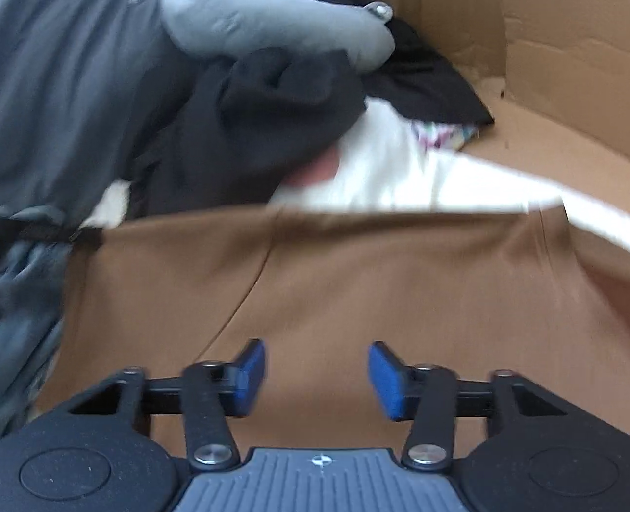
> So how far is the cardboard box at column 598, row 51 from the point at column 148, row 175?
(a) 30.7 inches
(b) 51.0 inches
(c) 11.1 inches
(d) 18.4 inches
d
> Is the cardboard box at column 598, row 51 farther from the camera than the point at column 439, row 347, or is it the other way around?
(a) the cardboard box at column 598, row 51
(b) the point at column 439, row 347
a
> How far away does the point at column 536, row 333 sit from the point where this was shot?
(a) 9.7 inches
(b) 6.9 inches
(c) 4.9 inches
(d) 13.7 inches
b
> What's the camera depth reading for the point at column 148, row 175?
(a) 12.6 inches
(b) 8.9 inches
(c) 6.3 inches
a
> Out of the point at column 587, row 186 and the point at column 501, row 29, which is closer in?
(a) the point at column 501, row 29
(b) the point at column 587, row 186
b
